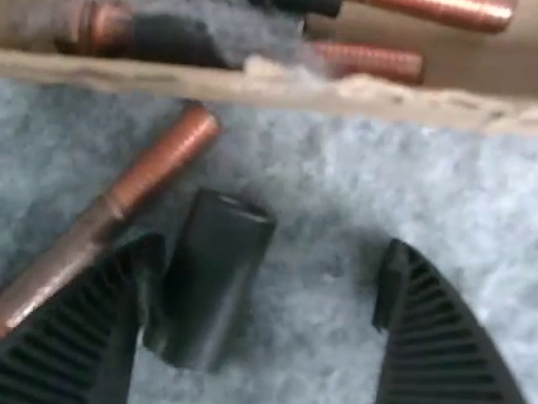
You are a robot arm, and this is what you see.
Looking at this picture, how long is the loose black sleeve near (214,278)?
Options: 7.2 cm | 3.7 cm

3.7 cm

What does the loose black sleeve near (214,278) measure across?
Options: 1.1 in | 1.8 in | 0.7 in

0.7 in

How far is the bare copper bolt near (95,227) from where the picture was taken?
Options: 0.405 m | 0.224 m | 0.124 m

0.124 m

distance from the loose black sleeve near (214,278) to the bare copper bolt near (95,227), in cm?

2.8 cm

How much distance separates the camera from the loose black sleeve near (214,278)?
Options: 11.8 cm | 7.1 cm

11.8 cm

